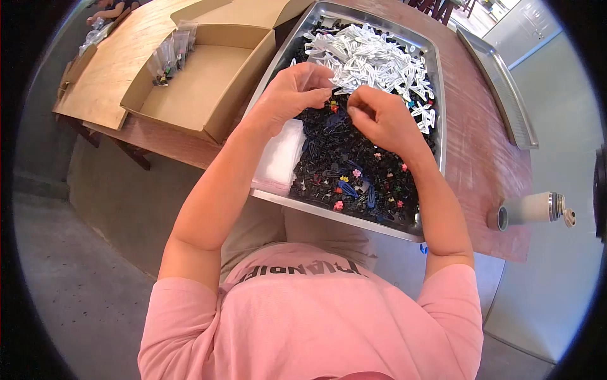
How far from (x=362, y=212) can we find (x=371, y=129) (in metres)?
0.155

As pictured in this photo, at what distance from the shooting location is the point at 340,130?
13.52 inches

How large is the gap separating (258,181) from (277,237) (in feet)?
0.789

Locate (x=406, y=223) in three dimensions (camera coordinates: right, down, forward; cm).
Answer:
(18.3, 6.0, 34.6)

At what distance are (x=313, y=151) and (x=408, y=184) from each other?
18.8 cm

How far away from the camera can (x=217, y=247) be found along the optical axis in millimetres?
265

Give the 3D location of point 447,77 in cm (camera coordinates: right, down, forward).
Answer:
(41.3, -35.0, 40.6)

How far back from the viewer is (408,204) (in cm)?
34.5

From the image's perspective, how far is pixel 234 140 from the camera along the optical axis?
227mm

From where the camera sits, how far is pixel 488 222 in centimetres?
35.6

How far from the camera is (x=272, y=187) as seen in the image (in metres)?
0.312

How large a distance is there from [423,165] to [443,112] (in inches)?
8.96

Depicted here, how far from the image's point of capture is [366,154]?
1.124 feet

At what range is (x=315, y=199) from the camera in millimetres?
334

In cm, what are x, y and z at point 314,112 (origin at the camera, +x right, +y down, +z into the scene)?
(0.5, -14.9, 34.1)

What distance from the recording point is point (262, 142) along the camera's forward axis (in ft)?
0.823

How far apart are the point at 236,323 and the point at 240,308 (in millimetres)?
24

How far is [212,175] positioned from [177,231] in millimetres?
103

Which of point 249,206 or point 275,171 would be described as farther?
point 249,206
